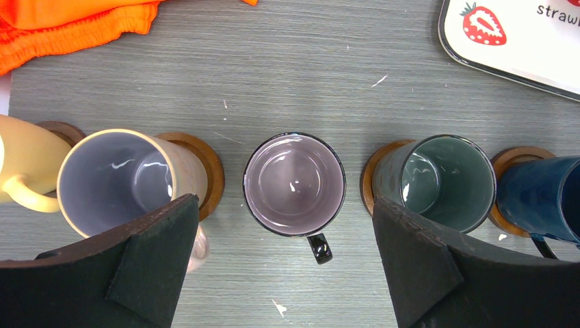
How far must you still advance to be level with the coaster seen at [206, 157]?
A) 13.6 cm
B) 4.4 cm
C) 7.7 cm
A) 13.6 cm
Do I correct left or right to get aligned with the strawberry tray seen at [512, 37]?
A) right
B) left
A) right
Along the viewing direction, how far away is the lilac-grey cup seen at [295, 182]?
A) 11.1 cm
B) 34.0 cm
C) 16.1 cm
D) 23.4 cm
B) 34.0 cm
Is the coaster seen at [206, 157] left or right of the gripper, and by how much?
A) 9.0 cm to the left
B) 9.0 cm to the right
A) 9.0 cm to the left
